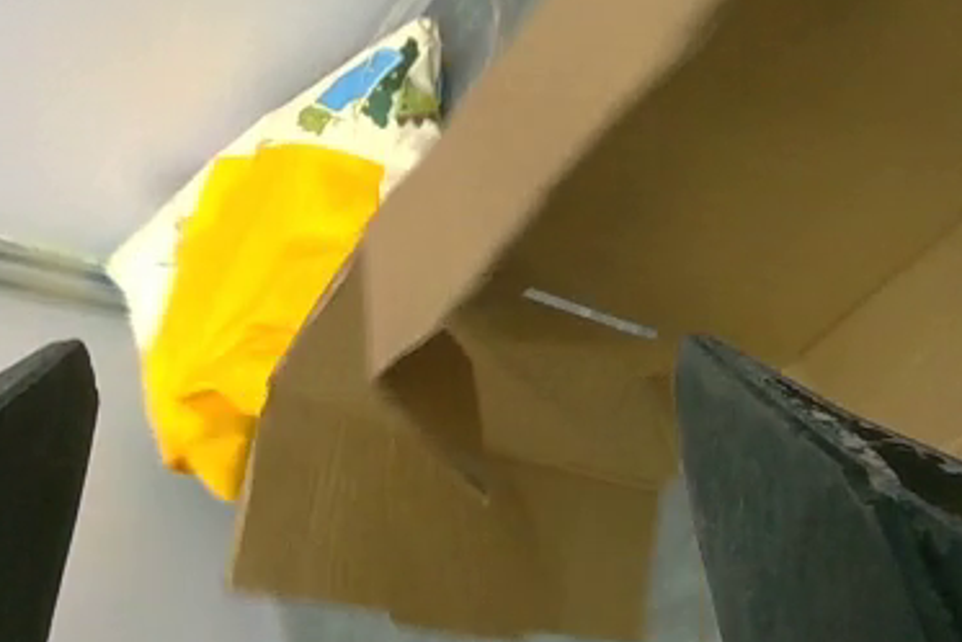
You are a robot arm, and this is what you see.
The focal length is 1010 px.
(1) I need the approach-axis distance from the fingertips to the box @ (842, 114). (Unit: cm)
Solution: Still 11.3cm.
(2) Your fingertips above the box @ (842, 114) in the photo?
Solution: No.
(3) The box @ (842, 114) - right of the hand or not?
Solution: yes
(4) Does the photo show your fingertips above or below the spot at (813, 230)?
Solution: The fingertips appear below the spot at (813, 230) in the photo.
